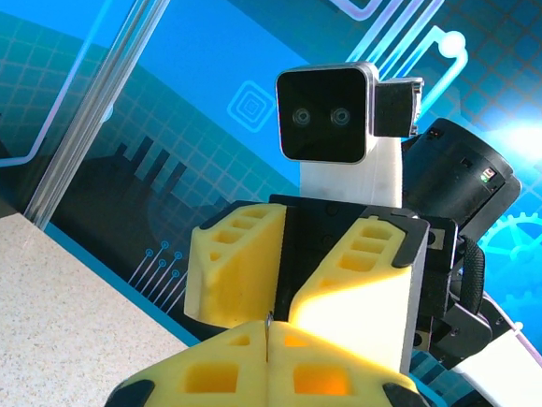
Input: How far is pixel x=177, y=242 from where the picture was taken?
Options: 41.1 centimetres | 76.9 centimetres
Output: 76.9 centimetres
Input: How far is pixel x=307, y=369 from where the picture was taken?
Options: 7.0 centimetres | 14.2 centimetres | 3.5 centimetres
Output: 7.0 centimetres
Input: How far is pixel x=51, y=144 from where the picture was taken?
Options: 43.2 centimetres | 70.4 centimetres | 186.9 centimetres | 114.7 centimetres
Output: 70.4 centimetres
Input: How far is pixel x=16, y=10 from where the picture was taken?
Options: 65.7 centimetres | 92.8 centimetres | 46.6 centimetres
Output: 46.6 centimetres
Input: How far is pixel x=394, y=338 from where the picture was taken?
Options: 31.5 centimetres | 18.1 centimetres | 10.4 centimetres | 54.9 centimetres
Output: 10.4 centimetres
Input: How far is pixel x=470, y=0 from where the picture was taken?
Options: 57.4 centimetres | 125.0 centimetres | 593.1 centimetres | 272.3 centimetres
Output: 57.4 centimetres
